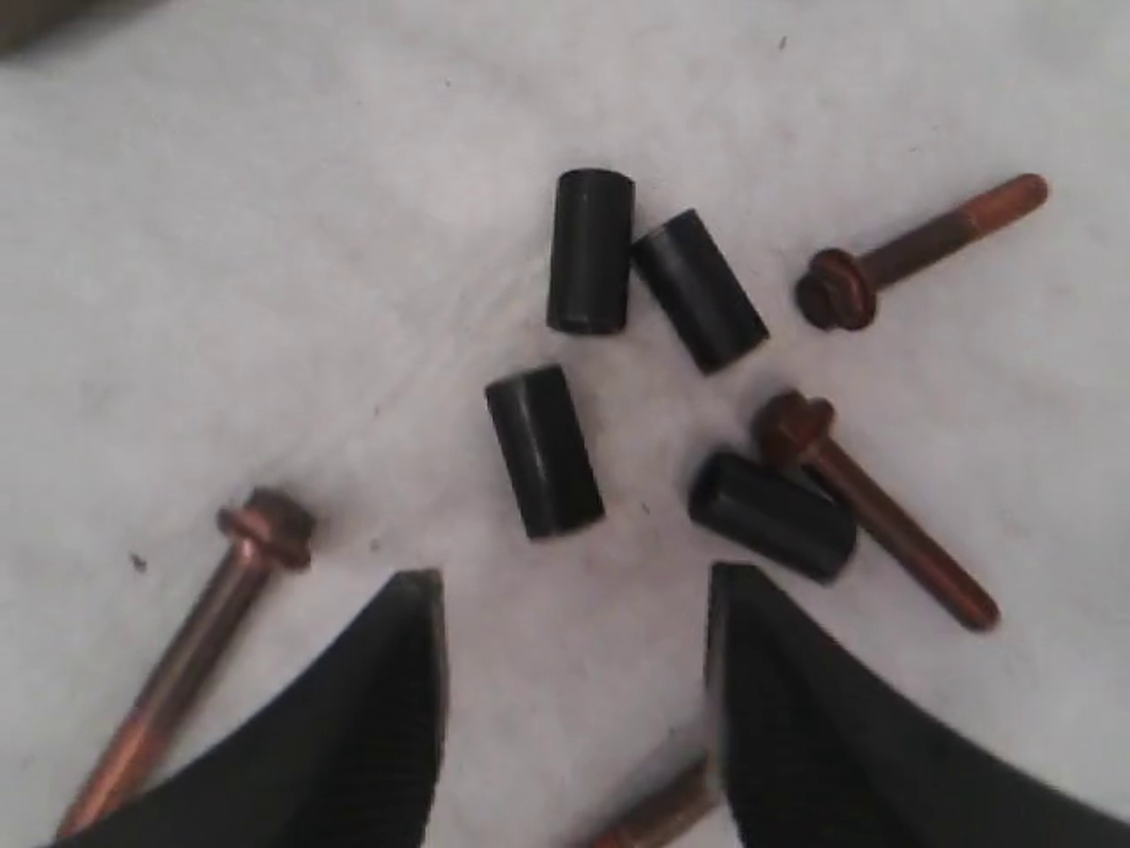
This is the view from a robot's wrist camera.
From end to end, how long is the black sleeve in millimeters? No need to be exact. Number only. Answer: 34
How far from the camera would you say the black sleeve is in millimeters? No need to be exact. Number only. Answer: 177
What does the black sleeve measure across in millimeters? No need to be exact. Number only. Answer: 17
